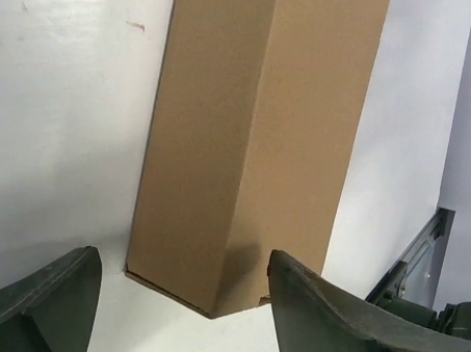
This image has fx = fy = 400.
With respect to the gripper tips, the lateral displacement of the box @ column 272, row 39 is 0.030 m to the right.
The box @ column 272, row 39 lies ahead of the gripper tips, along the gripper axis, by 0.044 m.
